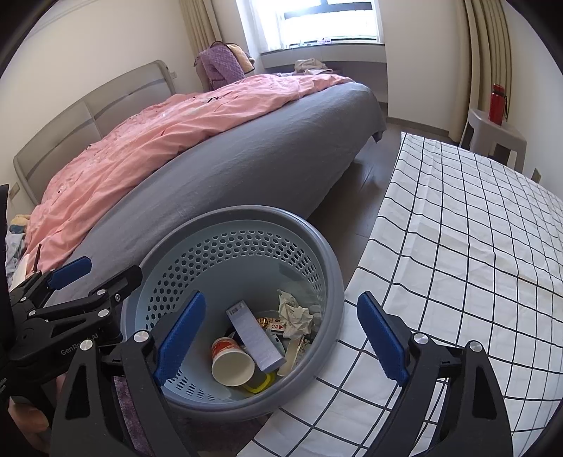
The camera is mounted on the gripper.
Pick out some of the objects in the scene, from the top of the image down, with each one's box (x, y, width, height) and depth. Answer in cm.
- purple backpack: [198, 41, 47, 49], 132.7 cm
- gray bed: [14, 61, 371, 242], 49.0 cm
- crumpled tissue: [278, 290, 35, 49], 36.3 cm
- white cardboard box: [226, 301, 59, 72], 31.7 cm
- white paper cup: [211, 337, 44, 50], 29.8 cm
- yellow plastic object: [242, 372, 34, 22], 32.8 cm

